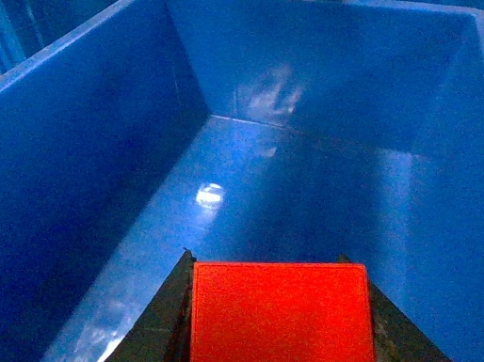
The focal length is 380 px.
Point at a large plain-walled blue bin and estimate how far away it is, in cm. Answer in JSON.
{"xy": [226, 123], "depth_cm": 50.6}
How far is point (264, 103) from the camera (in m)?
0.480
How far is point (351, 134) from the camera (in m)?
0.463
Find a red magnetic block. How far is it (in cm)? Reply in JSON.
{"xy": [281, 328], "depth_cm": 7.0}
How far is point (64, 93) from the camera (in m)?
0.318
